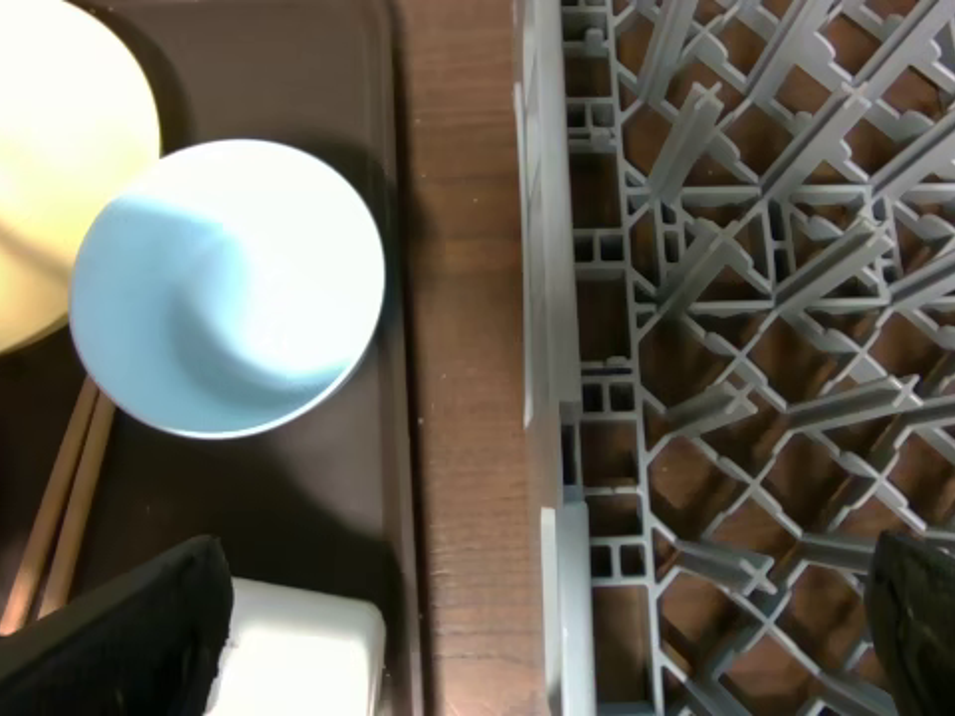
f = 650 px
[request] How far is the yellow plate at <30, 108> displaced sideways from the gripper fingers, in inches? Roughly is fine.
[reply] That's 9 inches to the left.
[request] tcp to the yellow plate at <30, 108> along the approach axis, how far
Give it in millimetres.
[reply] That'd be 250 millimetres.
